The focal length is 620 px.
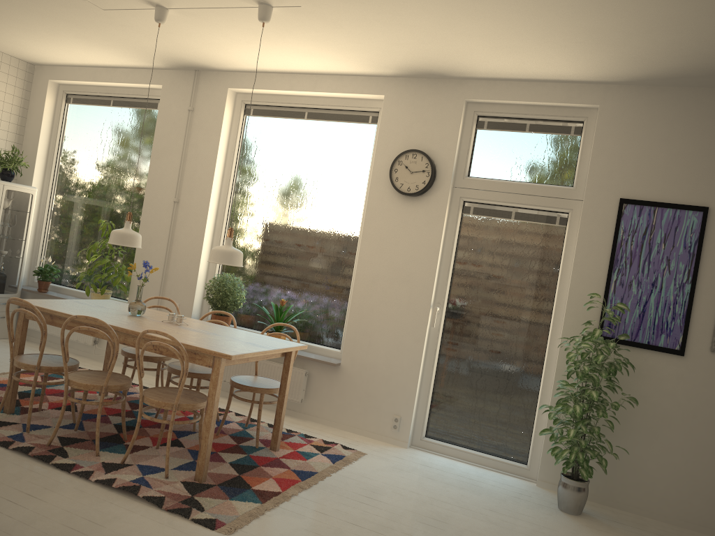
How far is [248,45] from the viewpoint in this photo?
4.83m

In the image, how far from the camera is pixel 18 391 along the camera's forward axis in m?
4.62

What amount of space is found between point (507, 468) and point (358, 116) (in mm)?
3084

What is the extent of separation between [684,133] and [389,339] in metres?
2.56

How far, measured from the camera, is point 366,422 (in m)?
4.96

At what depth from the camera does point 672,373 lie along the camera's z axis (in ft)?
13.5

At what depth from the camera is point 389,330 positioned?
493cm

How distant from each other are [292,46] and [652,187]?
9.12 feet

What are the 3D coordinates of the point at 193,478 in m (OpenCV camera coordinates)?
(-0.93, 1.22, 3.50)

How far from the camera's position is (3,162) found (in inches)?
244

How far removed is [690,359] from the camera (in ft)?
13.4

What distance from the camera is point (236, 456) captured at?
4000 mm

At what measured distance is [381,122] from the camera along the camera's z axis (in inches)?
199

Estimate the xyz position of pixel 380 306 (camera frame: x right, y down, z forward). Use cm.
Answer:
(19, 35, 496)

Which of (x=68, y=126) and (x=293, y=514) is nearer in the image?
(x=293, y=514)

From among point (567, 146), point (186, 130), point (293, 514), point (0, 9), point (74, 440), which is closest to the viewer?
point (293, 514)

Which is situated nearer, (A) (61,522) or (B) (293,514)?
(A) (61,522)

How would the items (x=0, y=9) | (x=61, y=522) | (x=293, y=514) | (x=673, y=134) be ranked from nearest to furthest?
(x=61, y=522)
(x=293, y=514)
(x=673, y=134)
(x=0, y=9)

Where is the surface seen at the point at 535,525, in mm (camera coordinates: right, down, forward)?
(1059, 1558, 3674)

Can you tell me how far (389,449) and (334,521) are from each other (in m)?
1.50

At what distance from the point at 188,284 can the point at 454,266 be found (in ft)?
8.13

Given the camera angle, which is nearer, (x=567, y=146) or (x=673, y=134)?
(x=673, y=134)

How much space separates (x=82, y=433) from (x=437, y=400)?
255 centimetres
